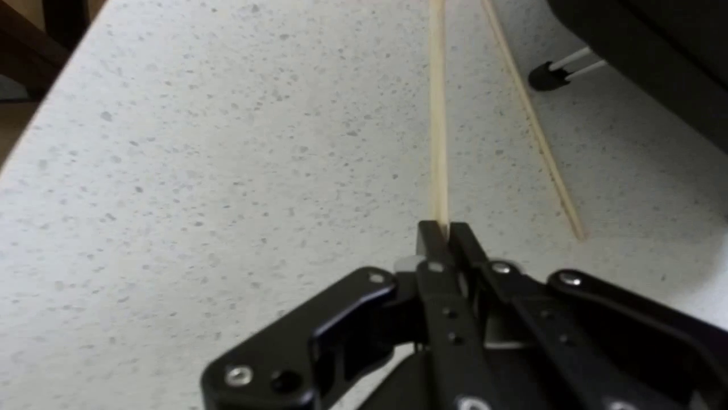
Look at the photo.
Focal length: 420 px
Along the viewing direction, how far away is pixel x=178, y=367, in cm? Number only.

22.2

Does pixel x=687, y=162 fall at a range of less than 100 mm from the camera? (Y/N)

N.

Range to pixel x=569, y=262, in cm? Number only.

28.0

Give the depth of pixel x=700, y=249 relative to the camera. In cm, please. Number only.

30.7

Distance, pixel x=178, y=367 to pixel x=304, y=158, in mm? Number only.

131

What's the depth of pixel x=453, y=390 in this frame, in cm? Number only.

7.2

